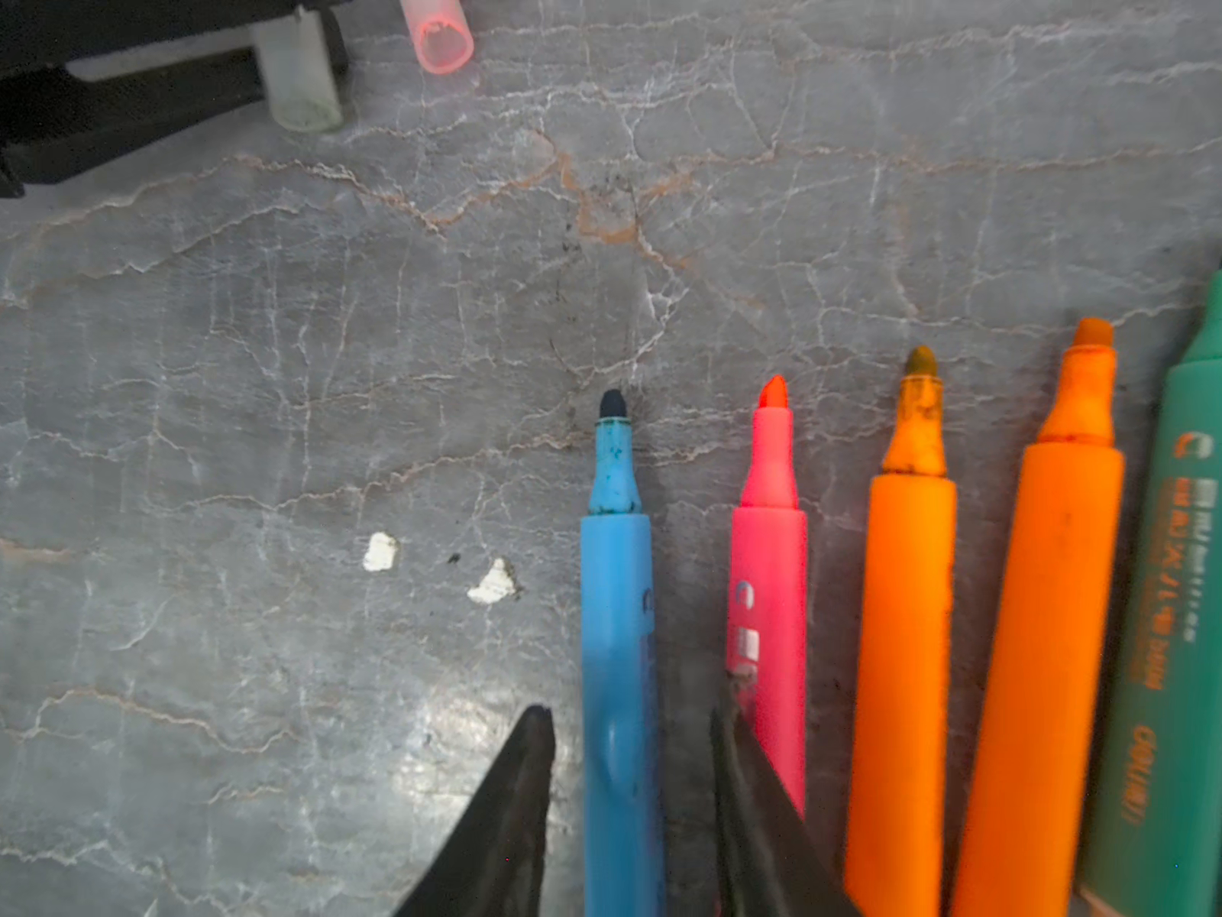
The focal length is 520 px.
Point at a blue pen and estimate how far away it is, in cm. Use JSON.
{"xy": [620, 708], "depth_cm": 9.6}
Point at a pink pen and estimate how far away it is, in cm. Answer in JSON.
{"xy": [768, 523], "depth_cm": 10.1}
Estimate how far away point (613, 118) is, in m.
0.13
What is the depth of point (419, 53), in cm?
13.6
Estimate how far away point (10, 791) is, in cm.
12.9
